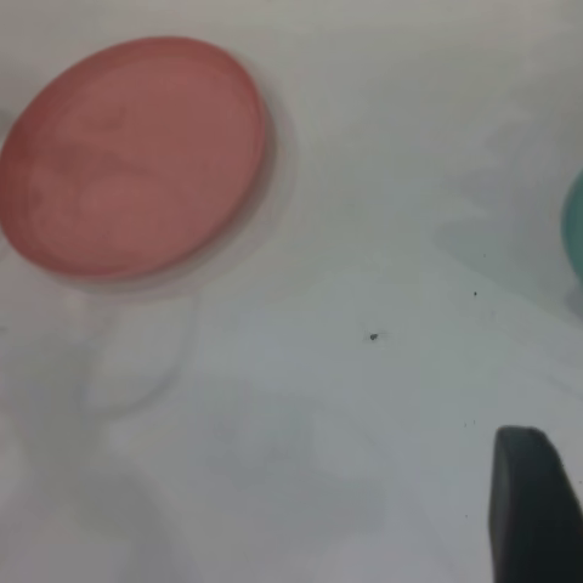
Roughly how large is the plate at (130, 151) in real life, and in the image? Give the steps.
True size ≈ 19.7 cm
Edge pixels: (12, 246), (249, 76)
Apparent size = √((249 - 12)² + (246 - 76)²) = 292 px
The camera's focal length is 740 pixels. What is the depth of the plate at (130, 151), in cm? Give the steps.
Depth = focal length · true size / apparent size = 740 · 19.7 / 292 = 49.9 cm
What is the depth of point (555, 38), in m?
0.489
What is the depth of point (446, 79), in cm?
49.6
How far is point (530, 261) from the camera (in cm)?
43.0
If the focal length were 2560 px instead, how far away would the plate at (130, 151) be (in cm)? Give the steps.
Depth = focal length · true size / apparent size = 2560 · 19.7 / 292 = 172.7 cm
